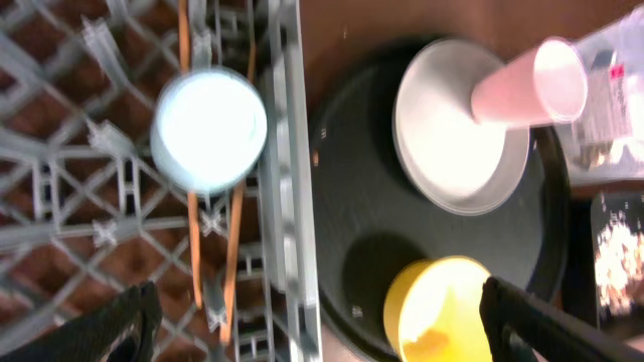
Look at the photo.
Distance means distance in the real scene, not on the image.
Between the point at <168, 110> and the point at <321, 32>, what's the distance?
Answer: That's roughly 8.2 inches.
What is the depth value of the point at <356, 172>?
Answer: Estimated at 12.7 inches.
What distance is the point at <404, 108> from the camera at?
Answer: Approximately 13.4 inches.
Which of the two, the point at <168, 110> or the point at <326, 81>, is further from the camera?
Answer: The point at <326, 81>, I'd say.
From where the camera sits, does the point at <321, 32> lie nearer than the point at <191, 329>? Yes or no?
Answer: no
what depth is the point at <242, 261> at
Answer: I'd say 10.7 inches.
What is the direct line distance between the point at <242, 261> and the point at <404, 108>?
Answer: They're about 8.7 inches apart.
